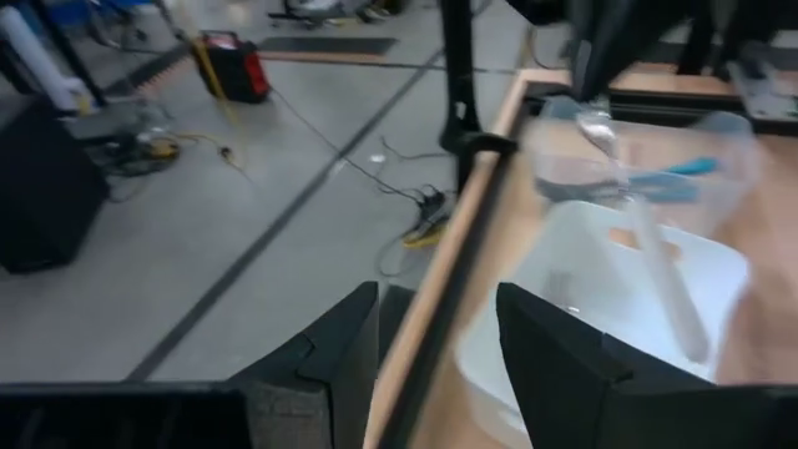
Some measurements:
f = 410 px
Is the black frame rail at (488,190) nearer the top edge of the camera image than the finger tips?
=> Yes
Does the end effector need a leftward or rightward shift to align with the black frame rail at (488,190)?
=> Right
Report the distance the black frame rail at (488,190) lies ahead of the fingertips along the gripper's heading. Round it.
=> 0.37 meters
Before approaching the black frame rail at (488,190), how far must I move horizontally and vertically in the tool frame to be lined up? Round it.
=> 0.09 meters to the right, 0.06 meters down
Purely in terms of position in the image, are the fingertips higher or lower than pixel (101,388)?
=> Higher
